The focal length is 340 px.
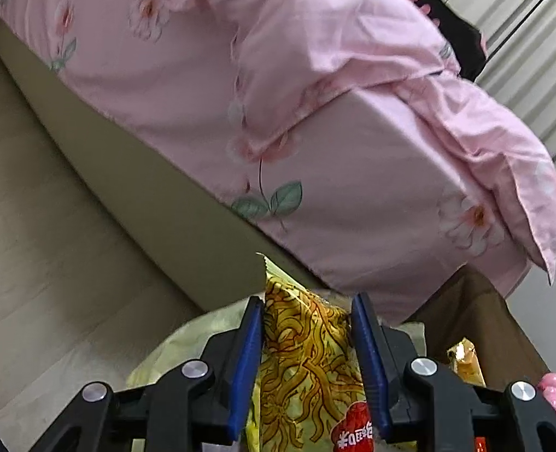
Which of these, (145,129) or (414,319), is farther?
(145,129)

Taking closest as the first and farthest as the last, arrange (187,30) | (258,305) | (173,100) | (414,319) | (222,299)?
1. (258,305)
2. (414,319)
3. (187,30)
4. (173,100)
5. (222,299)

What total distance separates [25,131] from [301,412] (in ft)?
3.233

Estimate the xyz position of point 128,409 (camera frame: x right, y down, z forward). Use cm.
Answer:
(-3.7, 4.4, 6.6)

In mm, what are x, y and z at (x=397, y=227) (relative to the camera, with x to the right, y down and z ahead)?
(165, 2, 443)

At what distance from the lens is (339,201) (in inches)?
18.15

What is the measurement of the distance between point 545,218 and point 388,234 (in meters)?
0.227

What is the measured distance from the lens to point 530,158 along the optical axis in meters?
0.356

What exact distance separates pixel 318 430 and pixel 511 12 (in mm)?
2394

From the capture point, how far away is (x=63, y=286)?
57.1cm

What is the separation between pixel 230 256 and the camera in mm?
586

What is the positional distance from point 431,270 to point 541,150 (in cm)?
25.2

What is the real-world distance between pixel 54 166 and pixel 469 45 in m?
1.025

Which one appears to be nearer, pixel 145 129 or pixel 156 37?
pixel 156 37

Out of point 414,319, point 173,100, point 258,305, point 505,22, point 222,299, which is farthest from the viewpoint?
point 505,22

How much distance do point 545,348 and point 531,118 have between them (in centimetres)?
147.3

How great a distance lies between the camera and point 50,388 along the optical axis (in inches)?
17.27

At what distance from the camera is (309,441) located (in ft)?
0.311

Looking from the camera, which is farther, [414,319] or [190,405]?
[414,319]

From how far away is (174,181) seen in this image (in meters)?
0.573

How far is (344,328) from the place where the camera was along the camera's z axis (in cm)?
11.2

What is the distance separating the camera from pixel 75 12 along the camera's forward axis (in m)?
0.534

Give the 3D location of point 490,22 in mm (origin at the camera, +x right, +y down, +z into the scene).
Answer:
(1294, -1288, 1500)
